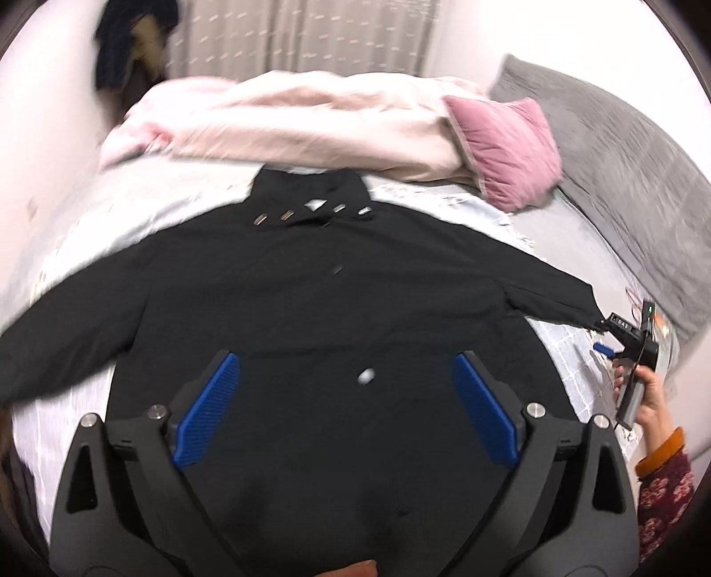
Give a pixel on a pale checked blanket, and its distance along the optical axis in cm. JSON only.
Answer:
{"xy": [565, 351], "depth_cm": 38.2}

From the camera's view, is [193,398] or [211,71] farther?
[211,71]

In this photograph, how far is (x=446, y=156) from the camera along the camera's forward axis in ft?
2.23

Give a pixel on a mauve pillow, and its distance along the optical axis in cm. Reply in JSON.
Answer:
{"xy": [507, 147], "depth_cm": 63.3}

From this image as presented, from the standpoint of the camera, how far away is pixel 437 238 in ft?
1.58

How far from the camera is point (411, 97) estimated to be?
71.6 cm

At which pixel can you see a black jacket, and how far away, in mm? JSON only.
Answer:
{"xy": [338, 302], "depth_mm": 351}

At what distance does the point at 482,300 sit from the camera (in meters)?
0.39

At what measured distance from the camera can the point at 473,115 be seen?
616 millimetres

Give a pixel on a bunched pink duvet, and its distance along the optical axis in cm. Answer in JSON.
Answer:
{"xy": [289, 124], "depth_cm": 61.6}

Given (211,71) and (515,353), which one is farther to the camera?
(211,71)

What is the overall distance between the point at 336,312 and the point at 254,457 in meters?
0.20

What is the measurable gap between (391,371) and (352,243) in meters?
0.21

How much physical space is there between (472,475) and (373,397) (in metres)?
0.15

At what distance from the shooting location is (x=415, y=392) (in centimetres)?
29.6

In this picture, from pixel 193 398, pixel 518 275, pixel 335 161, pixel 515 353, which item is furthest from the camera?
pixel 335 161

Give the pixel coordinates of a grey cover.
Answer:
(622, 178)

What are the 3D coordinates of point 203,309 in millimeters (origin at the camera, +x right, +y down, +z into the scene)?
(-177, 29, 304)

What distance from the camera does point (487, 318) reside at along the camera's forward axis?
1.246ft

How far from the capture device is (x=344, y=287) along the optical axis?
36.8cm

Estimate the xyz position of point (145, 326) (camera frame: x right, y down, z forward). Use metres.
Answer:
(-0.245, 0.050, 0.266)

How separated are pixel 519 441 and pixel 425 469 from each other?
9.15 inches
